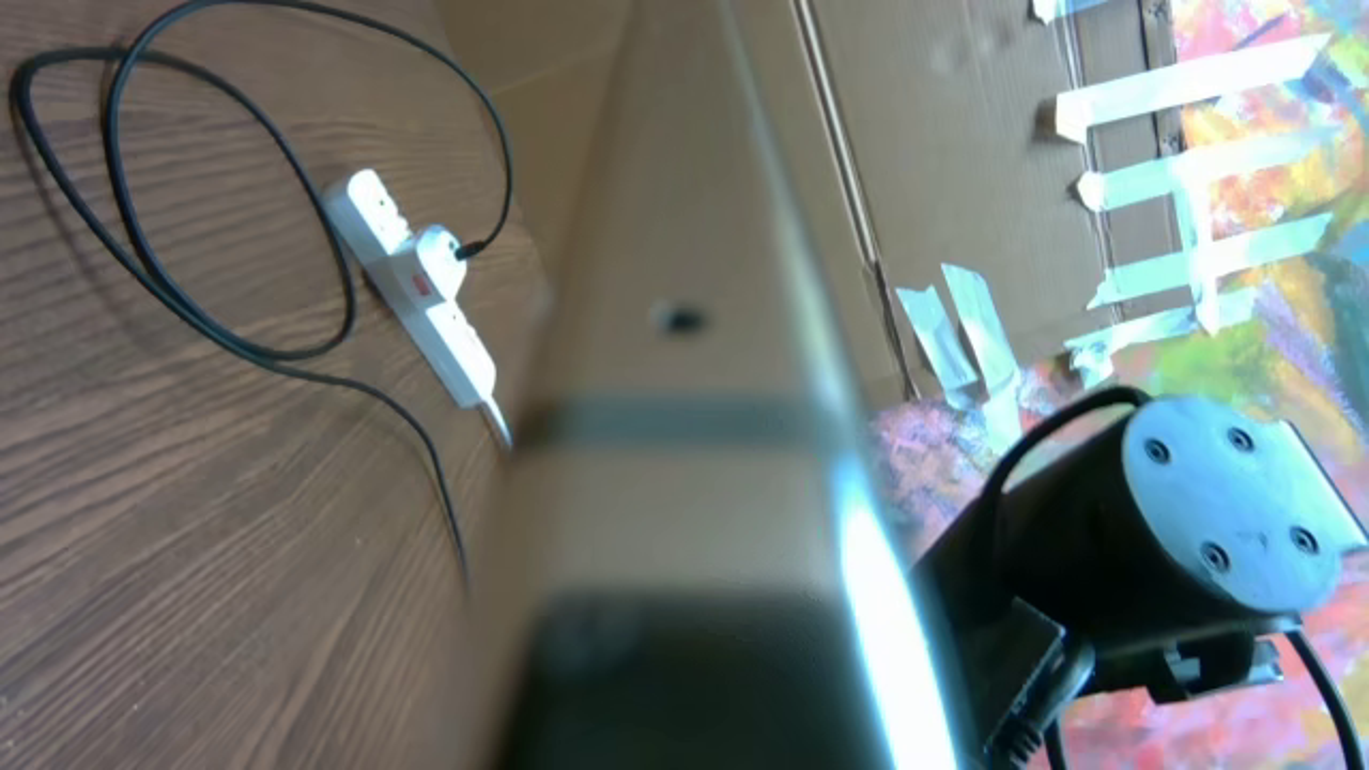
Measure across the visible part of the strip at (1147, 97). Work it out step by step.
Actual span: about 33.4 cm
Opposite edges: (1055, 121), (1317, 55)
Span in the image = sqrt((1317 - 1055)^2 + (121 - 55)^2) = 270 px
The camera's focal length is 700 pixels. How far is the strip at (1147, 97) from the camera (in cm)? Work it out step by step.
Distance from the camera = focal length * actual span / span in the image = 700 * 33.4 / 270 = 86.6 cm
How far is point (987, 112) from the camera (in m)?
0.916
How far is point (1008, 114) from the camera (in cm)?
91.7
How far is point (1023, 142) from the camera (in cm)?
92.9
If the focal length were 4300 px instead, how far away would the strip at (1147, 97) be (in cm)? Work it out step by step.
Distance from the camera = focal length * actual span / span in the image = 4300 * 33.4 / 270 = 531.9 cm
